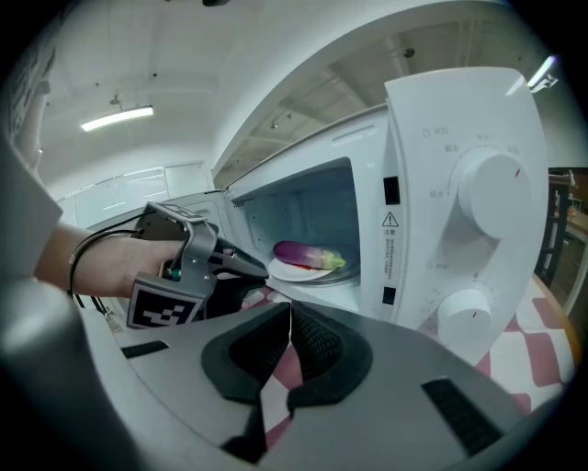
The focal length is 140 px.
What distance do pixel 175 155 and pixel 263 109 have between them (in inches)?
96.22

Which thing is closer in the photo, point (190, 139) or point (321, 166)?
point (321, 166)

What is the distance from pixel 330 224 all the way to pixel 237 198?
0.953 ft

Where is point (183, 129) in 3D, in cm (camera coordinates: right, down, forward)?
(-244.7, -233.2, 218.2)

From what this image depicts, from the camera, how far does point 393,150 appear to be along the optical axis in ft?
0.269

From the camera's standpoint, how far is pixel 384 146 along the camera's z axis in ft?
0.282

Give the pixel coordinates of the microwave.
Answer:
[460,110]

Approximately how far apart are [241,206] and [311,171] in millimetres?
236

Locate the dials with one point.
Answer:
[486,189]

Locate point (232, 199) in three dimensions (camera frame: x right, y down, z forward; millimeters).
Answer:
(-136, -78, 298)

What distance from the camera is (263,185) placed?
0.682ft

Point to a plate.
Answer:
(292, 270)

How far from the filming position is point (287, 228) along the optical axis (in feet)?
1.531

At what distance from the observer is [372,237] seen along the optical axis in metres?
0.118

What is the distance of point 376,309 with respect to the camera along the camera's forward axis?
0.424 feet

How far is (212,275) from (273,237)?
291 mm

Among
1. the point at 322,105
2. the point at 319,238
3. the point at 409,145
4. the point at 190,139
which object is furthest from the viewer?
the point at 322,105

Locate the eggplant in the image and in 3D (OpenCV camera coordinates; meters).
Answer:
[303,251], at (0.021, 0.034, 0.258)

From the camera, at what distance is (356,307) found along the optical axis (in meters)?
0.158

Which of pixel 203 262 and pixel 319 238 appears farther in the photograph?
pixel 319 238

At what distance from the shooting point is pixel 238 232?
1.089 feet
